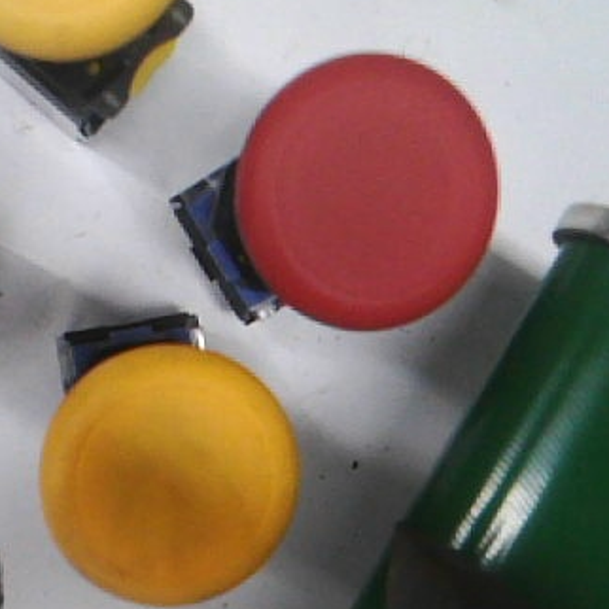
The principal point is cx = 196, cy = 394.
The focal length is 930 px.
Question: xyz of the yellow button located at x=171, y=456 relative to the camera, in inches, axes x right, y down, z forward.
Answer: -0.1, 0.3, 5.2

